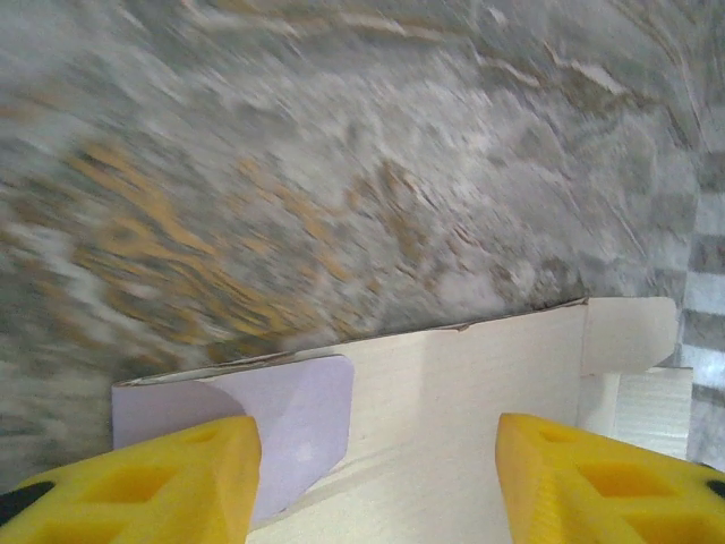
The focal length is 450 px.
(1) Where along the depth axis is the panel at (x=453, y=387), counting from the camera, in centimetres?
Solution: ~14.5 centimetres.
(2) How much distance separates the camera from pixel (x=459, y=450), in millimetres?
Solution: ~151 millimetres.
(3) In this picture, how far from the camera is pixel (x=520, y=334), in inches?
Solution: ~6.6 inches.
